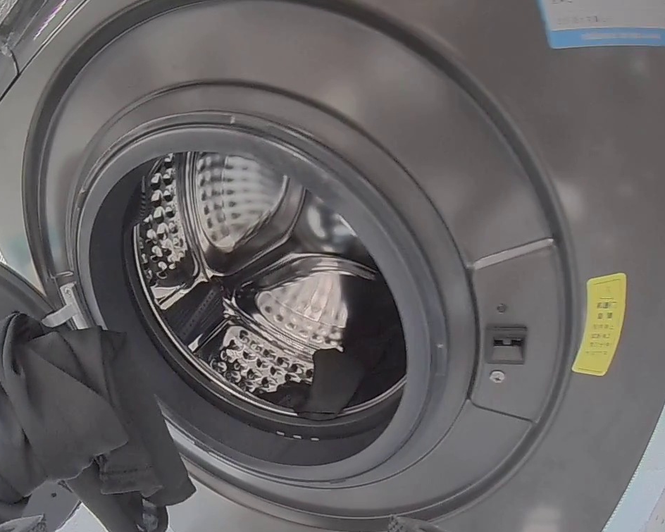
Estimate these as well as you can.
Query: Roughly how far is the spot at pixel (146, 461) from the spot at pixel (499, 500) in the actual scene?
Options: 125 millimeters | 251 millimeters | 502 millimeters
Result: 251 millimeters
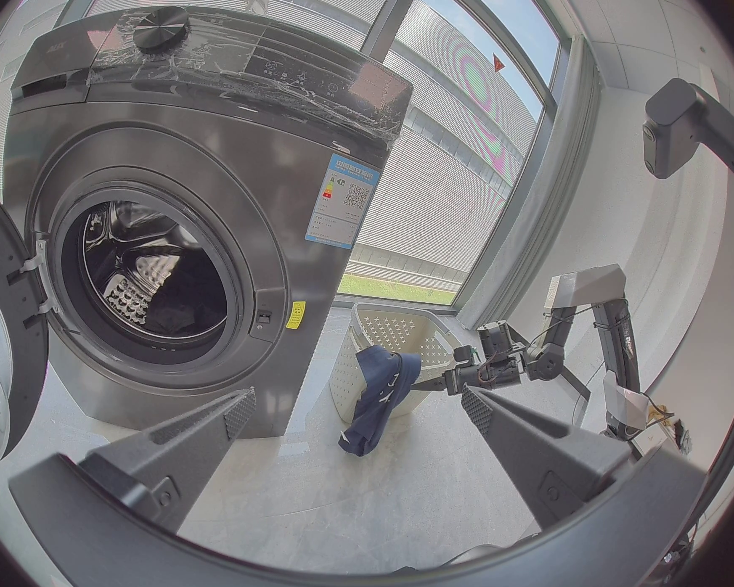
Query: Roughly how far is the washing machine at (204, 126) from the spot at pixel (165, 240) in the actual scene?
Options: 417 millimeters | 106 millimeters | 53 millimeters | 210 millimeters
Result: 417 millimeters
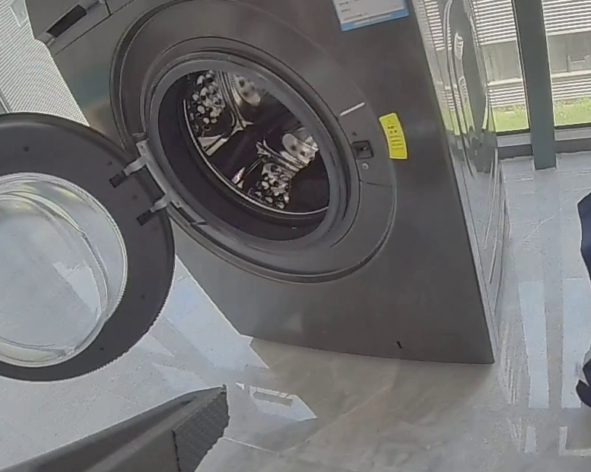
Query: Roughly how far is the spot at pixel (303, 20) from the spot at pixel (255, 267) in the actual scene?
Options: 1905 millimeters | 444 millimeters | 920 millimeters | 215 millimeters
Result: 444 millimeters
